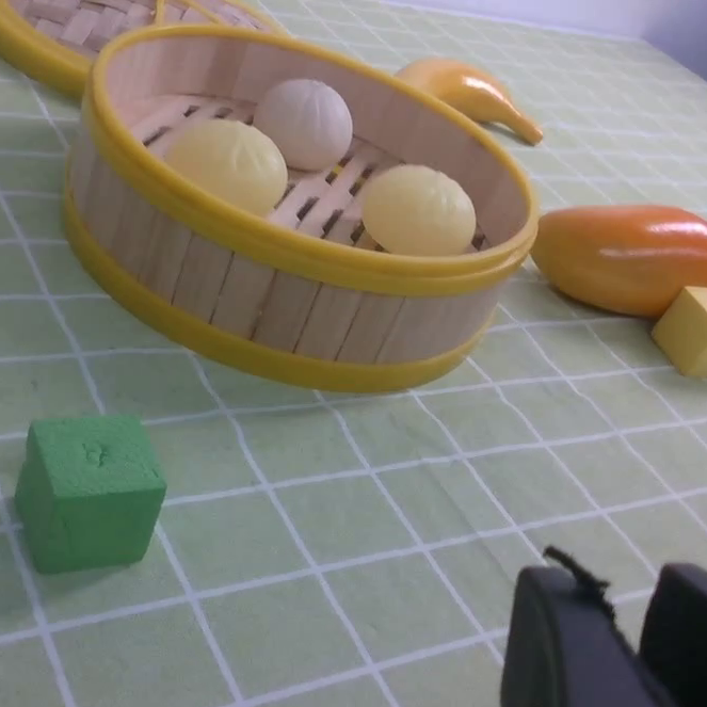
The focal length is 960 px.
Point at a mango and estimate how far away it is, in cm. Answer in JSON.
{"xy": [616, 254], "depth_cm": 49.5}
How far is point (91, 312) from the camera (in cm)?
39.2
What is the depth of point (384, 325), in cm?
38.5
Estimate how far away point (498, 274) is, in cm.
40.3
